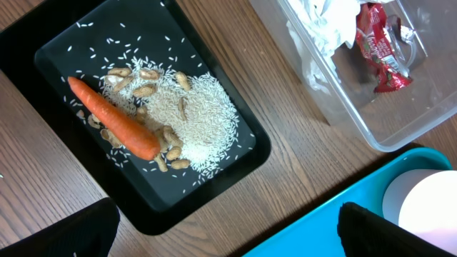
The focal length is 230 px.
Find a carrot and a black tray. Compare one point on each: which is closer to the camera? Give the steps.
Carrot: at (140, 141), depth ≈ 26.2 cm
Black tray: at (153, 214), depth ≈ 30.4 cm
Depths: 26.2 < 30.4
Closer: carrot
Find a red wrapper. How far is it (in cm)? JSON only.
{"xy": [372, 39], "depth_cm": 25.3}
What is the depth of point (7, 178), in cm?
29.2
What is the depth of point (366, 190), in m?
0.32
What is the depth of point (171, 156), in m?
0.29
